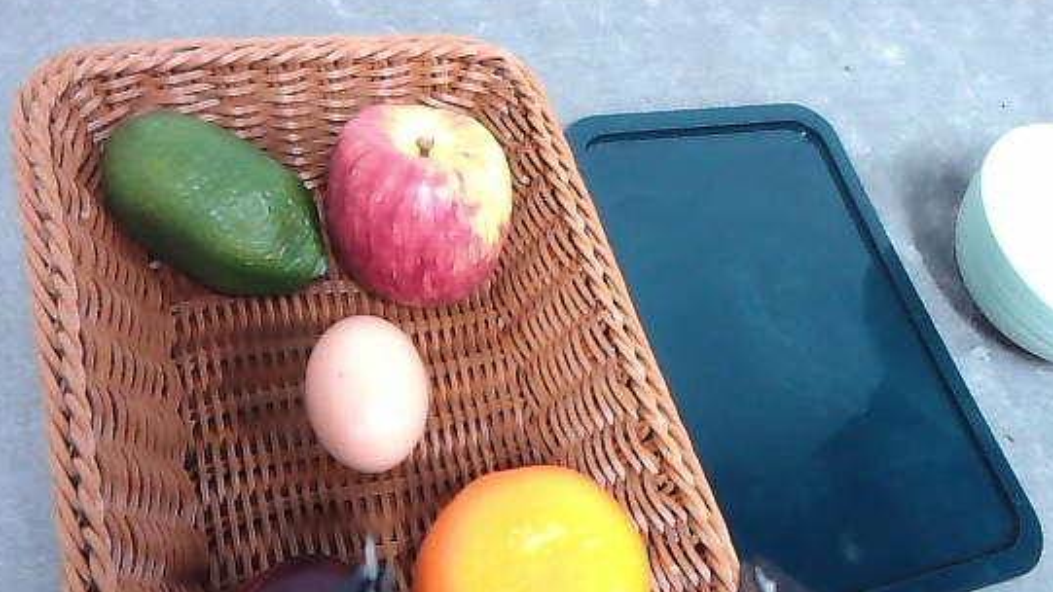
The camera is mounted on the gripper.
(1) To put a marker next to the green avocado-like fruit at x=203, y=197 on the side farthest from the apple at x=419, y=184, should it go on the left or right of the green avocado-like fruit at x=203, y=197 in the photo?
A. left B. right
Solution: A.
(2) Suppose the frame were flipped horizontally; would the apple at x=419, y=184 then be leftward of the green avocado-like fruit at x=203, y=197?
A. yes B. no
Solution: A.
(3) Suppose the picture is shown in a mirror. Does the wicker basket at x=193, y=480 then appear on the right?
A. yes B. no
Solution: A.
(4) If this photo were flipped vertically, which side would the wicker basket at x=193, y=480 be on, left or right?
A. right B. left
Solution: B.
